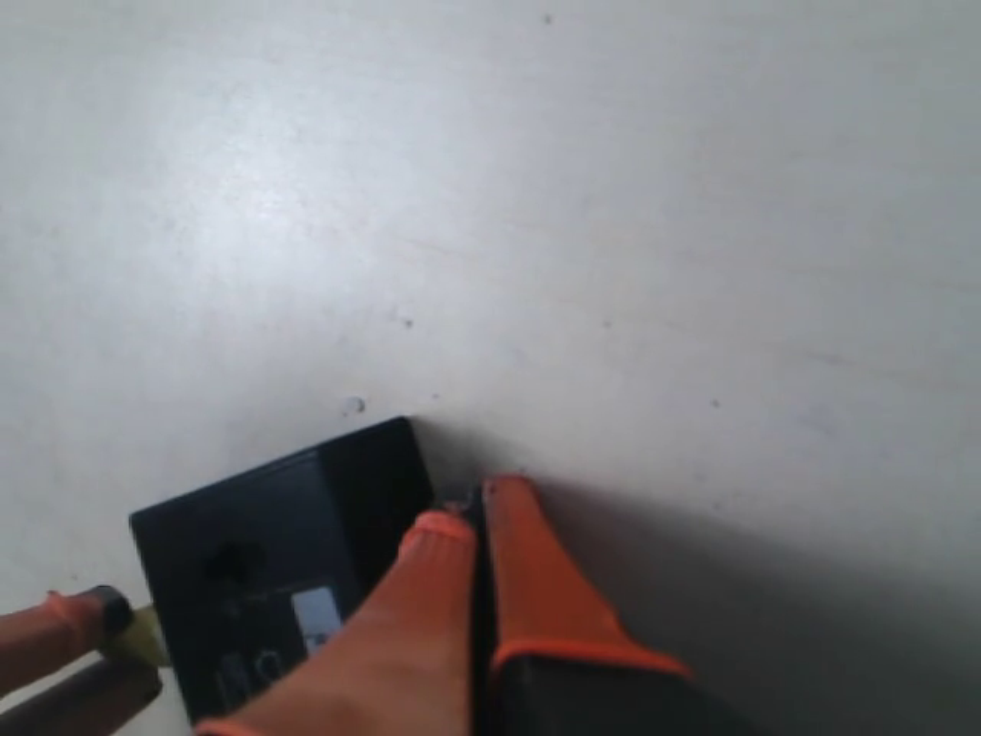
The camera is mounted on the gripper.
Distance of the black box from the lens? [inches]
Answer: 4.6
